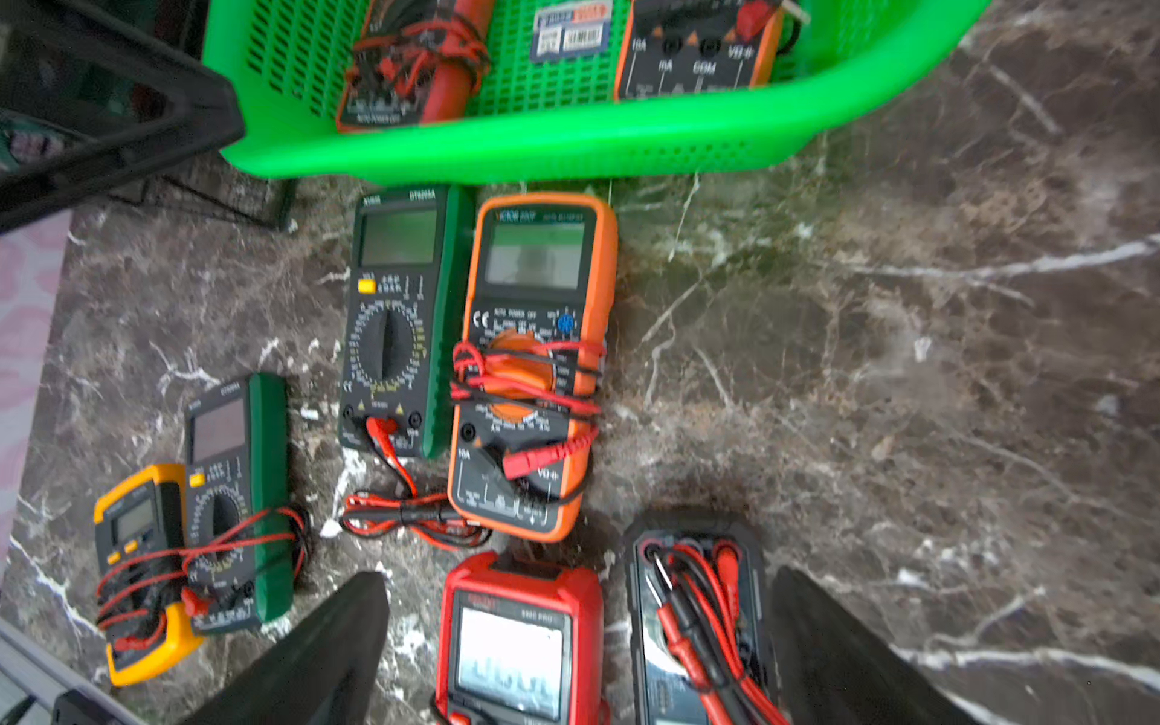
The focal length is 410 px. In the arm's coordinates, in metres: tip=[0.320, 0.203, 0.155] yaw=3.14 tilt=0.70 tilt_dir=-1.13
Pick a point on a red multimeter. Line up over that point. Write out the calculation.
Red multimeter: at (520, 640)
Where the gripper would land: (658, 506)
Gap right in the image ≈ -0.063 m
Gap up in the image ≈ -0.058 m
Image right, in the arm's axes = (cos(yaw), sin(yaw)) = (cos(3.14), sin(3.14)) = (-1.000, 0.002)
Image up, in the arm's axes = (-sin(yaw), cos(yaw)) = (-0.002, -1.000)
Move = gap right * image right + gap up * image up = -0.063 * (-1.000, 0.002) + (-0.058) * (-0.002, -1.000) = (0.063, 0.058) m
New position = tip + move = (0.320, 0.203) + (0.063, 0.058) = (0.383, 0.261) m
Length of the move = sqrt(0.063^2 + 0.058^2) = 0.086 m
Lined up before the move (within 0.02 m)? 0.086 >= 0.02, so no
